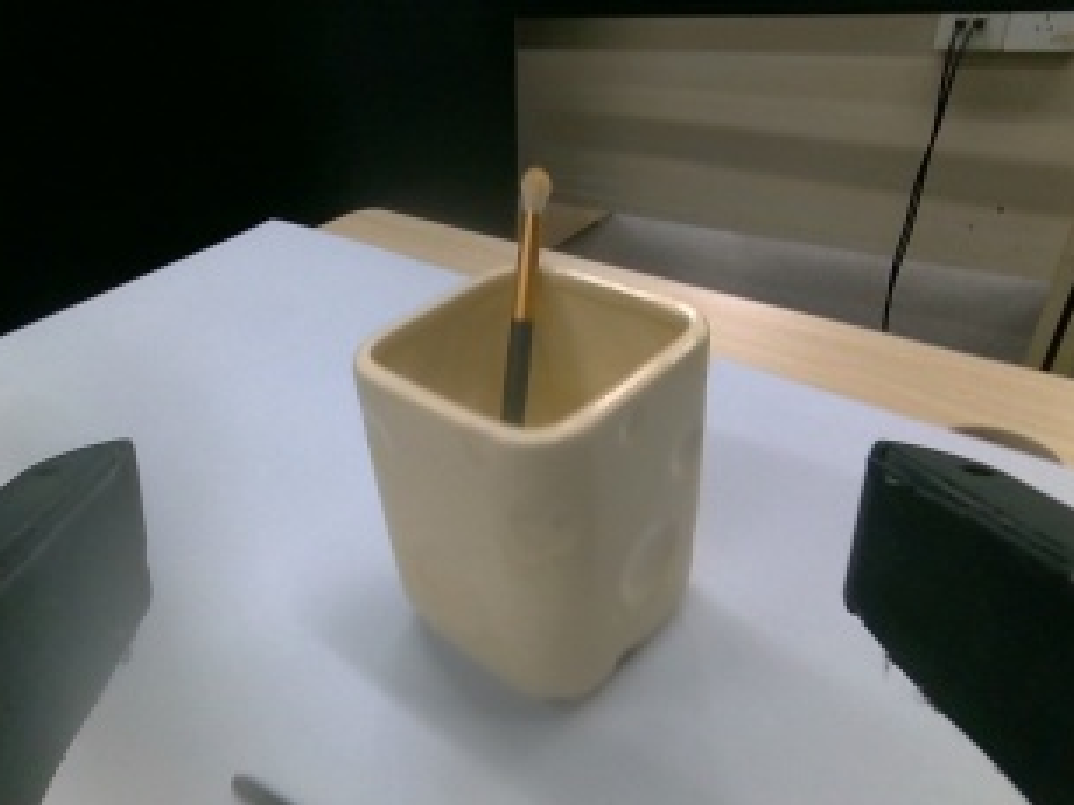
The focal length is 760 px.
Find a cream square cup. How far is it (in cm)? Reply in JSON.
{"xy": [540, 512], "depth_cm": 19.1}
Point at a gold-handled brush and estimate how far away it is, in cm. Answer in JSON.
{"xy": [537, 180], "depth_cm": 24.7}
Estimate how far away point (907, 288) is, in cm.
153.0
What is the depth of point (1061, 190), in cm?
111.4
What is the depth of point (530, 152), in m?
1.73
